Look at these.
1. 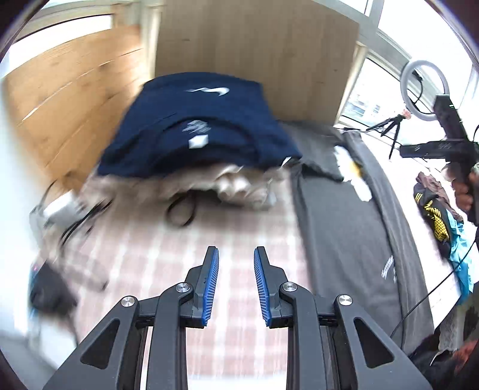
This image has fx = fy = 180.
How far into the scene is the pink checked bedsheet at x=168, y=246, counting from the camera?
Roughly 8.6 inches.

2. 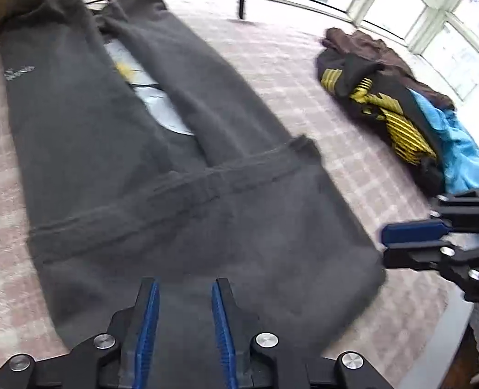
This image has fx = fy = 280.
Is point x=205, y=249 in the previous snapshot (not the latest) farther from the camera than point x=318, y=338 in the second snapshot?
Yes.

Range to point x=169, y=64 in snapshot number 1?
Roughly 13.7 inches.

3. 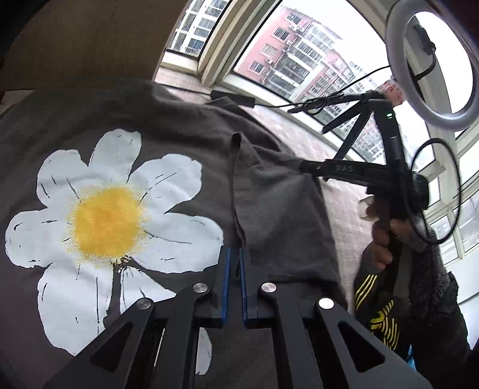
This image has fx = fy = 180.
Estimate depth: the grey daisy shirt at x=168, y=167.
Roughly 6.3 inches.

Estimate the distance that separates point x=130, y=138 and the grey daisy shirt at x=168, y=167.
Roughly 2.1 inches.

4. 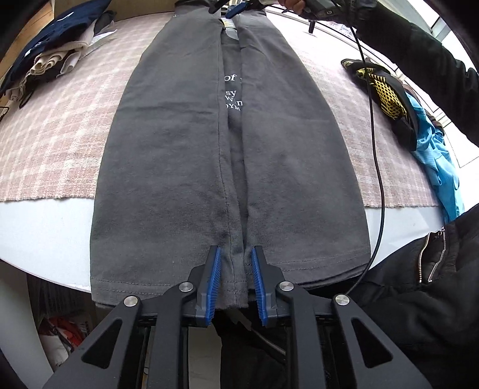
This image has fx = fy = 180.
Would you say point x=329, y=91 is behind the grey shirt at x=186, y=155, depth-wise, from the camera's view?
Yes.

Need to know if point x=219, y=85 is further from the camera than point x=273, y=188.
Yes.

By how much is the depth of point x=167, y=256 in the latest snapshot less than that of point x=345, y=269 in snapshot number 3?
5.1 inches.

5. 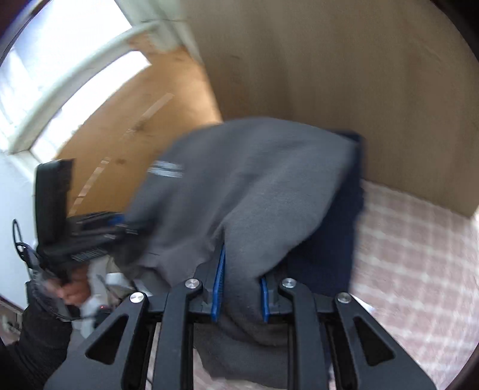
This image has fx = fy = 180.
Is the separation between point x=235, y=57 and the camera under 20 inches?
Yes.

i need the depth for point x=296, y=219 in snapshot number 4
Roughly 5.2 inches.

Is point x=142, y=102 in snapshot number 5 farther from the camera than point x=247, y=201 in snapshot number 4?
Yes.

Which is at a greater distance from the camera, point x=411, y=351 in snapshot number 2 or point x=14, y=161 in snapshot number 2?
Point x=411, y=351 in snapshot number 2.

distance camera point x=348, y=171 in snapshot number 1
Roughly 14.6 inches.

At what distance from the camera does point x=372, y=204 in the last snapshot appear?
Roughly 8.9 inches.

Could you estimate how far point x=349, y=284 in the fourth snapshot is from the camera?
Roughly 5.2 inches.

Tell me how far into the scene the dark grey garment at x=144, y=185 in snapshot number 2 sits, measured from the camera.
Roughly 7.3 inches.

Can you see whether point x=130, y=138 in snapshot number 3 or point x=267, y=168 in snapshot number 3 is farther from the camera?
Point x=267, y=168 in snapshot number 3.

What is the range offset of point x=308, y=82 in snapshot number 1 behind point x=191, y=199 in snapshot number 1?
Roughly 4.6 inches.

